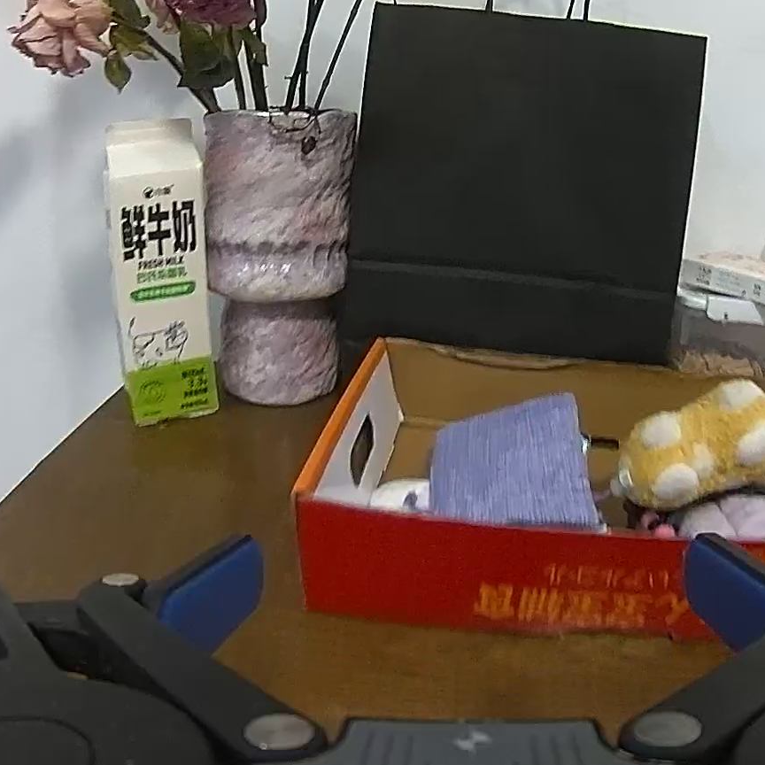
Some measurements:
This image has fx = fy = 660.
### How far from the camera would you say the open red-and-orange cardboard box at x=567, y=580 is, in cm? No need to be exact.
29

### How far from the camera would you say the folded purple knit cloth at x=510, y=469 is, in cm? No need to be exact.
37

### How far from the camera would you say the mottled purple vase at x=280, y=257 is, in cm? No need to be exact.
48

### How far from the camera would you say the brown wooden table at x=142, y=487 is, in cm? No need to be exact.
40

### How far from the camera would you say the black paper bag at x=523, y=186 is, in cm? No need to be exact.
47

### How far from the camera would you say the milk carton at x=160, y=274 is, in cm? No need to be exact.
45

